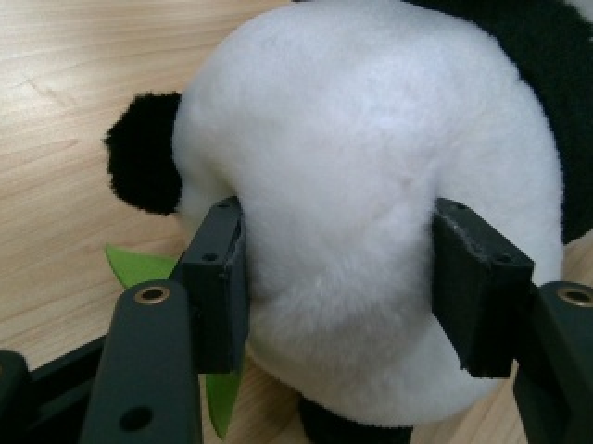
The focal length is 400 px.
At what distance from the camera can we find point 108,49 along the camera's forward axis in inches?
9.36

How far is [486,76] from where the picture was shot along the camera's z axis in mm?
110

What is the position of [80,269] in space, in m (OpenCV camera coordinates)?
(-0.082, 0.018, 0.152)

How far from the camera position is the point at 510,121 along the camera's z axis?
4.38 inches

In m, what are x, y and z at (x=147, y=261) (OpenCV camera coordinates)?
(-0.056, 0.015, 0.152)

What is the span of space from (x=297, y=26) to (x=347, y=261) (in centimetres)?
5.8

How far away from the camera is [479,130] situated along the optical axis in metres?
0.102

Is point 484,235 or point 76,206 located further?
point 76,206

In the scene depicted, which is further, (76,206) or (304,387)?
(76,206)

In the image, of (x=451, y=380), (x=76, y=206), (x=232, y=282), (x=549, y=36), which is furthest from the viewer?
(x=76, y=206)

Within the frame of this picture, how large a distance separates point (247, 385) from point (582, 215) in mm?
124

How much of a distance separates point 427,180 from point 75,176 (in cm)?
15.4

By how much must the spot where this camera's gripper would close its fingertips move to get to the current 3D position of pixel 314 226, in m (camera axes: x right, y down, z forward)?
(-0.006, -0.001, -0.024)

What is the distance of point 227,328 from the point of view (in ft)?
0.247

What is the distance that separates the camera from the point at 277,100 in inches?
3.59

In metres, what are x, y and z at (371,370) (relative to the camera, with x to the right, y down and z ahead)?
(0.018, 0.035, 0.094)

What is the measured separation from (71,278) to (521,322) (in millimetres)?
147

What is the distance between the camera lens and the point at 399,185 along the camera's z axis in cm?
8.8

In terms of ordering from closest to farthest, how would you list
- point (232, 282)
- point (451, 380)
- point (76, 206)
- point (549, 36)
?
point (232, 282) → point (451, 380) → point (549, 36) → point (76, 206)

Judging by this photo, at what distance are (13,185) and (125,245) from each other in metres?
0.054

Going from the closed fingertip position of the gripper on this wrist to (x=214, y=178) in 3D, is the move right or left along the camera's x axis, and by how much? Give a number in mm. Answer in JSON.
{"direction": "left", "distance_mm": 31}

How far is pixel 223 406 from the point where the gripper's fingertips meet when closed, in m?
0.062

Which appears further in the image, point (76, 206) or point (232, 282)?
point (76, 206)

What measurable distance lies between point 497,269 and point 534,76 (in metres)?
0.079

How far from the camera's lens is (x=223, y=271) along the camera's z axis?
72 millimetres

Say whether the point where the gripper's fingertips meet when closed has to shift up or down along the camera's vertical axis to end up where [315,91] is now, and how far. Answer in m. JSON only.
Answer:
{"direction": "up", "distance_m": 0.031}

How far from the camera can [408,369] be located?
0.094 meters
